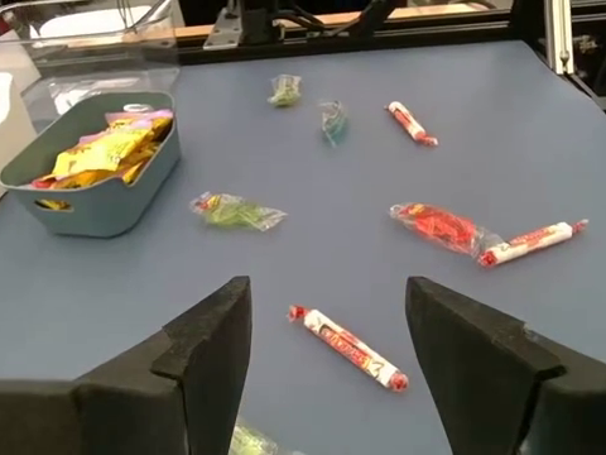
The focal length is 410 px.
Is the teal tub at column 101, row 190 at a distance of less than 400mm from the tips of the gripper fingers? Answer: Yes
